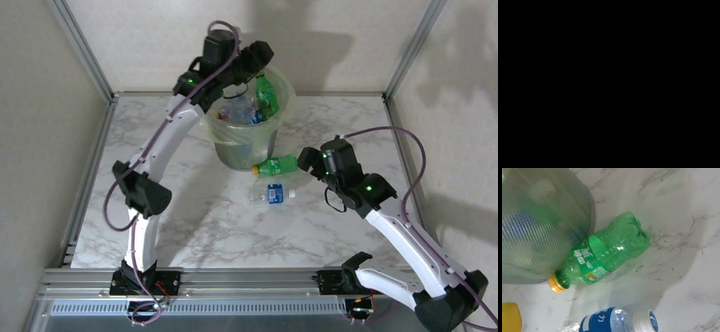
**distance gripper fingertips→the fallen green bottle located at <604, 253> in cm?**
20.6

